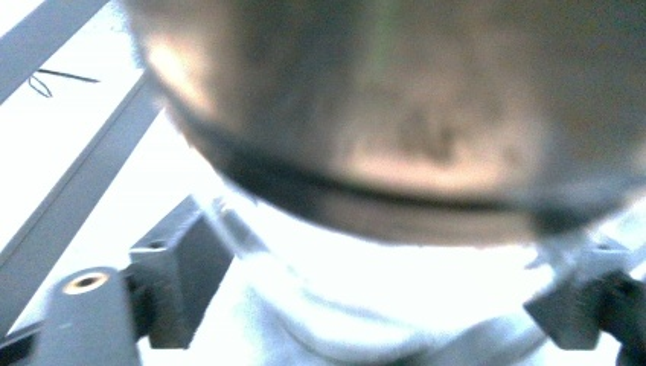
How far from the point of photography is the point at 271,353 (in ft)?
0.570

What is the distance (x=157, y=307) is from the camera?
88 millimetres

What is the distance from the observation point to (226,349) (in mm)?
175

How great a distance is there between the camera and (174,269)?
0.085 meters

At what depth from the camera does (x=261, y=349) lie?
17.5 cm

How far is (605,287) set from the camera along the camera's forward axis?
0.086 metres

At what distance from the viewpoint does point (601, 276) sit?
86 mm

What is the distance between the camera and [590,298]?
0.284 feet
